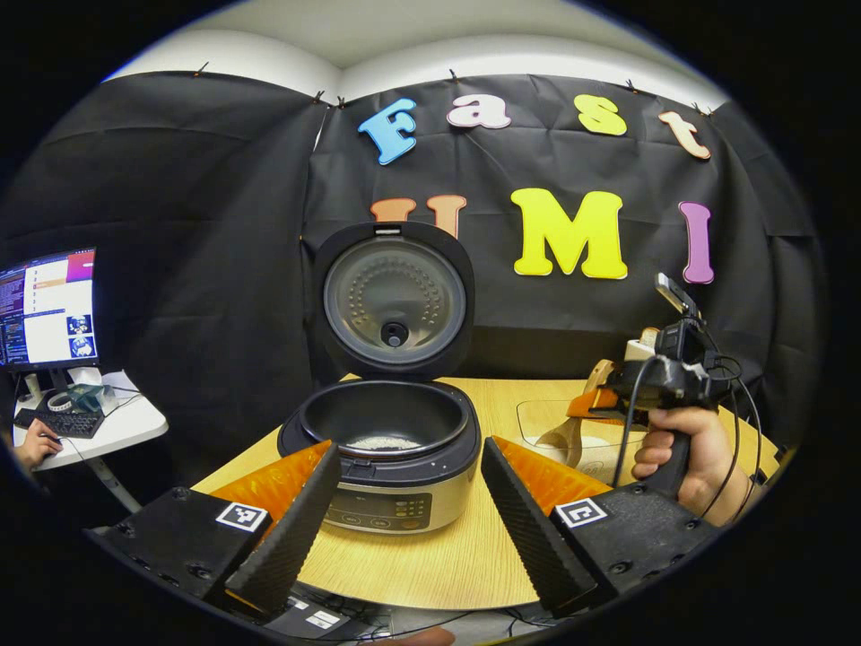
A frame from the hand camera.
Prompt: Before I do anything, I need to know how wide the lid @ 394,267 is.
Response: 20.5 cm.

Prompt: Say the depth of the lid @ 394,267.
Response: 35.0 cm.

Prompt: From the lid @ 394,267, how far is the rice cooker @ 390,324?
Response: 8.6 cm.

